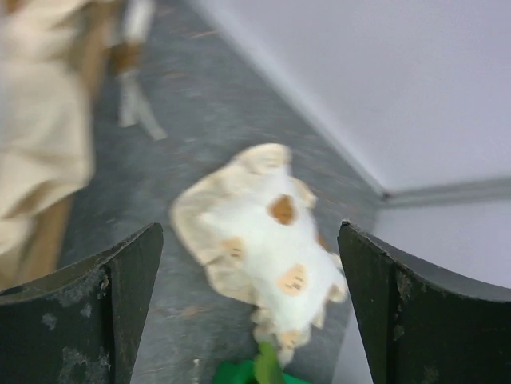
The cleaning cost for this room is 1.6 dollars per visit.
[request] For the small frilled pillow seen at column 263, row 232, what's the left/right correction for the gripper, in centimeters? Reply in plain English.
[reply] Best guess: 1.5cm right.
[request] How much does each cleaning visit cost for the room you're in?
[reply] 1.6 dollars
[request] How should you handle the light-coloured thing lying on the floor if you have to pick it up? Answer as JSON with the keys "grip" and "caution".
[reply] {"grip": "pinch a fold of it gently between the two fingers", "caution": "lift slowly so the frilled edge doesn't snag or tear"}
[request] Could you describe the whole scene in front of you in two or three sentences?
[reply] I'm looking down at a dark grey floor beside a pale wall, with a white, frilly-edged item with brownish patches lying in the middle. Beige material hangs over a brown edge on the left, and something green is at the bottom between my two black gripper fingers. Much of the view is blurry.
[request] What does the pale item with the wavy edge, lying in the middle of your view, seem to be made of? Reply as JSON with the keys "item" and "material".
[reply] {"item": "pale item with a wavy edge", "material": "fabric"}
